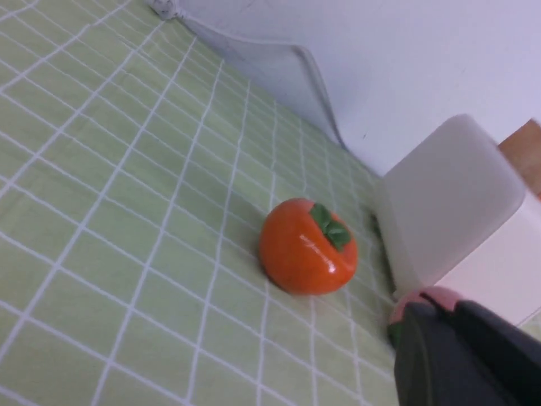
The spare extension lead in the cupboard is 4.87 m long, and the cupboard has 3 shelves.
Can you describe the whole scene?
A green tiled surface with pale grout lines fills most of the view, with a pale wall behind it and a white cord along the back. A round orange-red item with a green top sits on the tiles near a white boxy object. Dark gripper parts show at the lower right, next to something pinkish-red.
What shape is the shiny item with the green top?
Round, like a ball
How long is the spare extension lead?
4.87 m
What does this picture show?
It shows an orange-red, tomato-like item on a green tiled counter, with a white boxy object off to the right.
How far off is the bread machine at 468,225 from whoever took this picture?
roughly 18.9 inches
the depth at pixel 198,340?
roughly 11.4 inches
